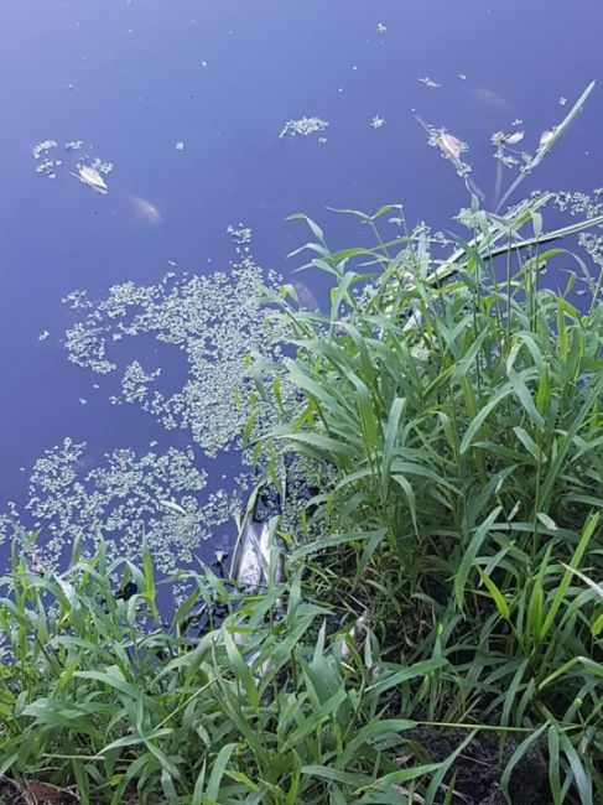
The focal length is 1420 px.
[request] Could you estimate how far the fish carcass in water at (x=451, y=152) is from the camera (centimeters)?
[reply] Looks like 323.8 cm.
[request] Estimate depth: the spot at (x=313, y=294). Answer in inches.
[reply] 118.1 in or so.
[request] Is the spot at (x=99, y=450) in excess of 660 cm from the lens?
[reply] nope
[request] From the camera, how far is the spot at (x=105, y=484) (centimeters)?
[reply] It's roughly 278.2 cm from the lens.
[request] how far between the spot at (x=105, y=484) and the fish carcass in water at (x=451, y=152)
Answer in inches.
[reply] Close to 44.3 in.
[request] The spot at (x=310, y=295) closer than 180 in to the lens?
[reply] yep
